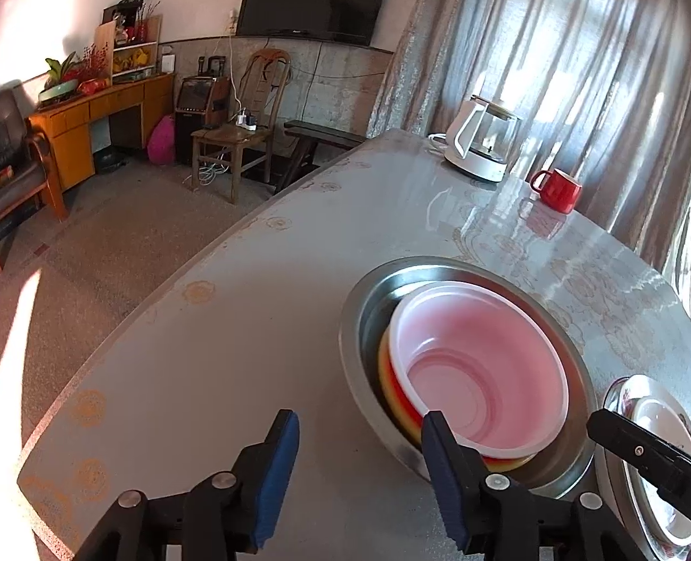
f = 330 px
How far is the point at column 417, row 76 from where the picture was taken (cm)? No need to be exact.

I'd say 159 cm.

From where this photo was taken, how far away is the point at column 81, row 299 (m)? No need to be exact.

The point at column 81, row 299 sits about 1.13 m away.

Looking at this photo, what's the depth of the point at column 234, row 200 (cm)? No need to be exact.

About 190 cm from the camera.

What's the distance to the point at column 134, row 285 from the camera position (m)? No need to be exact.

It's about 1.26 m away.

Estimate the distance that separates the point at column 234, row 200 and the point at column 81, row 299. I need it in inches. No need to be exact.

Estimated: 42 in.

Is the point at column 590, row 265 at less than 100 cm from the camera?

Yes

